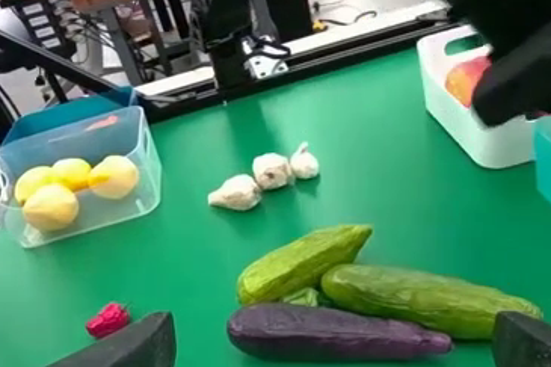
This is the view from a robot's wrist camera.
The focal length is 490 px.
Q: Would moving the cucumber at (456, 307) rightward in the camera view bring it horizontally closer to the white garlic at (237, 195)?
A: no
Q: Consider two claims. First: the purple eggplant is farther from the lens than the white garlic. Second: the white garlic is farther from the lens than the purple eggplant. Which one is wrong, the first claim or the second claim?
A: the first claim
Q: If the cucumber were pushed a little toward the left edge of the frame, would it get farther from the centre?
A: no
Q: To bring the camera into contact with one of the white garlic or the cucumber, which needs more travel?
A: the white garlic
